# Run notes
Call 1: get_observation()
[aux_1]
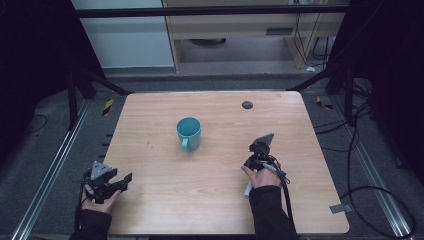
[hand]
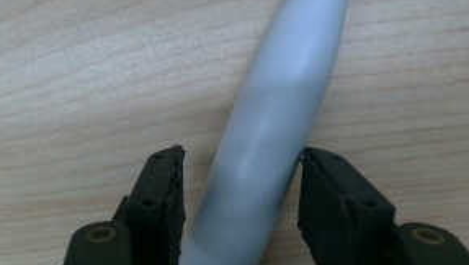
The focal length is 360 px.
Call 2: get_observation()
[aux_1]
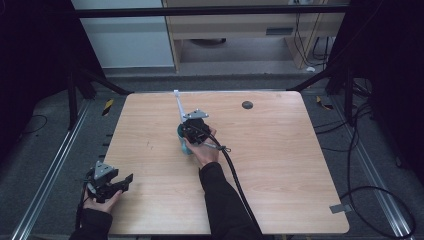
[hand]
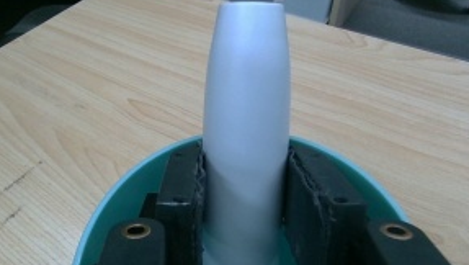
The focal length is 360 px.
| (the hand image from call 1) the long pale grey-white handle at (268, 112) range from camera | 102 mm |
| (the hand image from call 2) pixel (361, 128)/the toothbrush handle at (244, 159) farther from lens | pixel (361, 128) |
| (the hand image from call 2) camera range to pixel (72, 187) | 219 mm |
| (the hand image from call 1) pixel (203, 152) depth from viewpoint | 122 mm |
